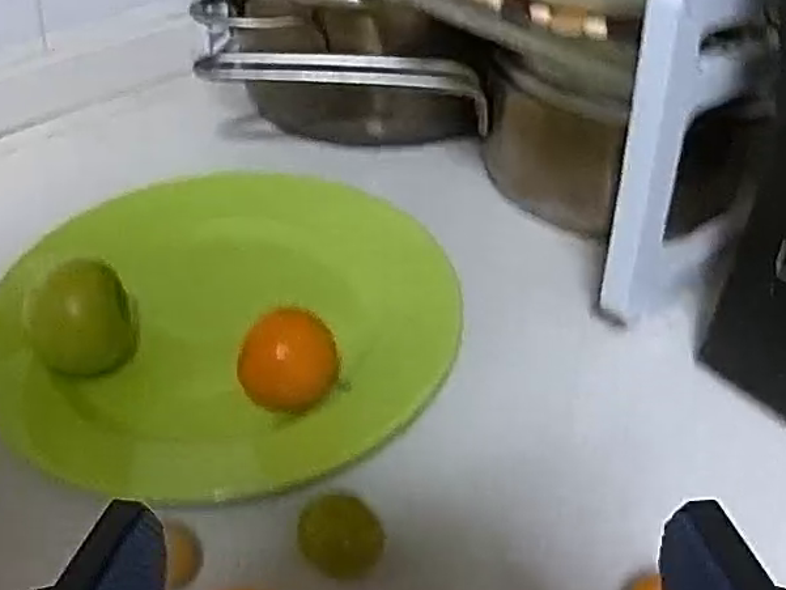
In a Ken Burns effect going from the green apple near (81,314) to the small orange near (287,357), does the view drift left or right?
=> Right
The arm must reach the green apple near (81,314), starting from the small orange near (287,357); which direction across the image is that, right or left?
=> Left
